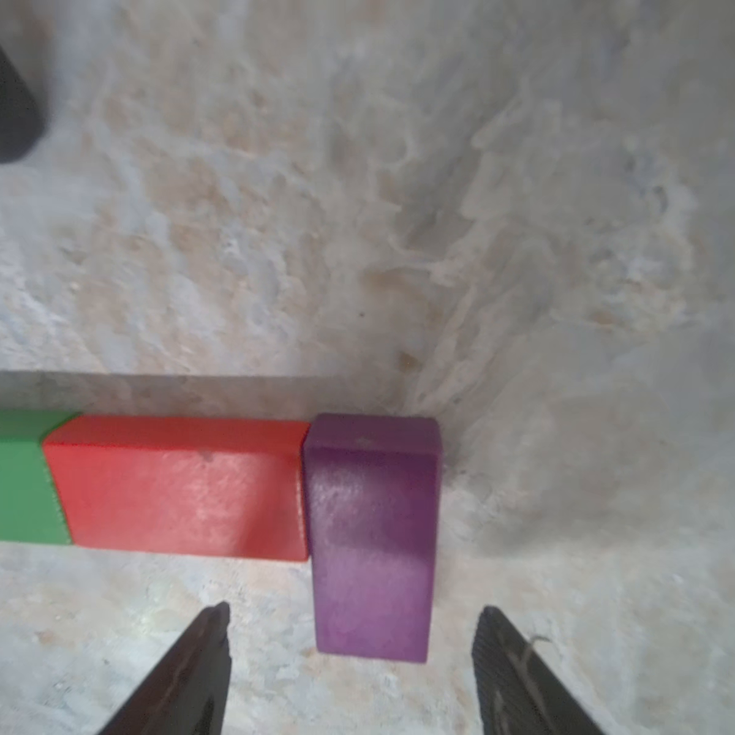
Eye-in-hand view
- Estimate the purple block near (370, 536)'s real width, not how big it looks in the image. Answer in a sentence.
- That'd be about 1.2 inches.
- The red block near (179, 491) — depth? Answer in a sentence.
- It's roughly 3.8 inches from the lens.
- How long is the purple block near (370, 536) physically? Tell me briefly.
- Looks like 2.3 inches.
